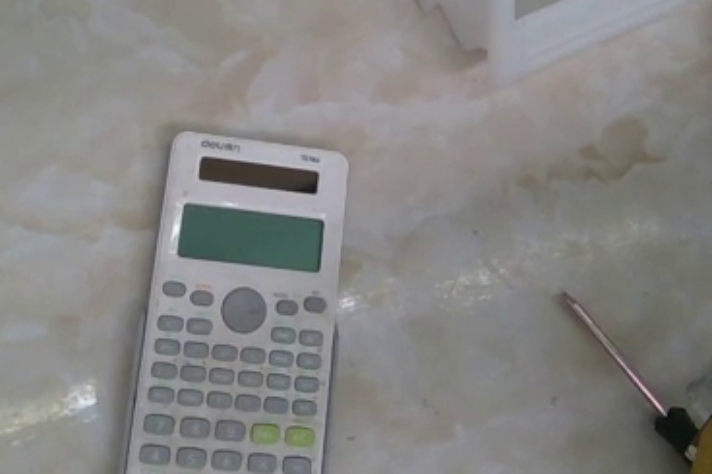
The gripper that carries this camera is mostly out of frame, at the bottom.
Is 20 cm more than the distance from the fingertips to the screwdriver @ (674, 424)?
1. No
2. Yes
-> 1
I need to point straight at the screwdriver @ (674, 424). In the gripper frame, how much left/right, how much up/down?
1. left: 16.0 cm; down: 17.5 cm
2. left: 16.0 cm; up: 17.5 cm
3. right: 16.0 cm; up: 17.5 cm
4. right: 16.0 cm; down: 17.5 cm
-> 4
